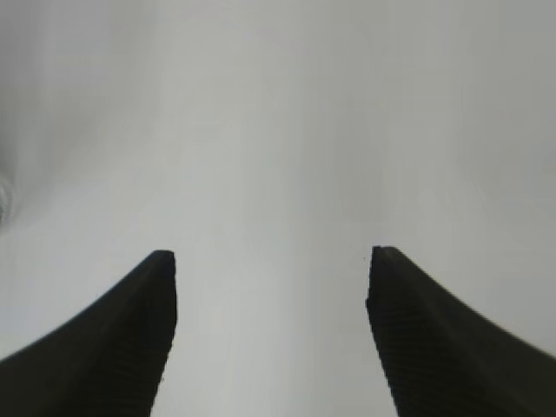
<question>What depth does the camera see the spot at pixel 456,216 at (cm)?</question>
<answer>35.0 cm</answer>
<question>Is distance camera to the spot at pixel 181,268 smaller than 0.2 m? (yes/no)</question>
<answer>No</answer>
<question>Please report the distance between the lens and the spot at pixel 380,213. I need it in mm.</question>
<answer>349 mm</answer>
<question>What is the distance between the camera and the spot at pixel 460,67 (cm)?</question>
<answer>35.2 cm</answer>
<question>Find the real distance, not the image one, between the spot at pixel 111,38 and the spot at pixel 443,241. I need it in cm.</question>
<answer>31.6 cm</answer>
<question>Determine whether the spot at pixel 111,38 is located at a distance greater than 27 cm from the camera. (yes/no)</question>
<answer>Yes</answer>
